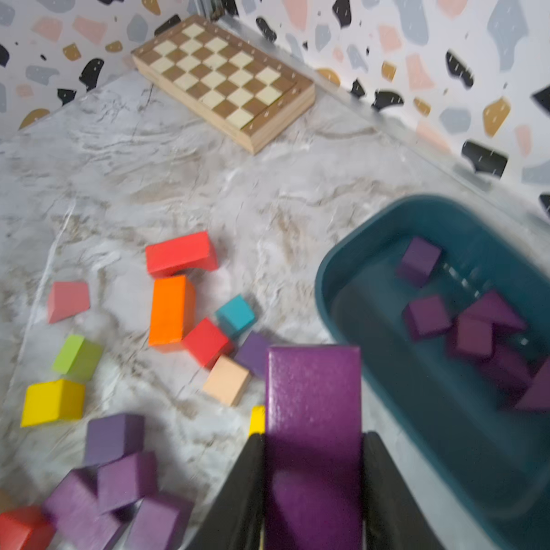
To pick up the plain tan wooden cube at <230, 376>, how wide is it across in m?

0.03 m.

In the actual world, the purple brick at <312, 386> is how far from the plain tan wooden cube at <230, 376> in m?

0.19 m.

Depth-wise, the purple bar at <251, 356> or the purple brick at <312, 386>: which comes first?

The purple brick.

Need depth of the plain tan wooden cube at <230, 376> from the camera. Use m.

0.26 m.

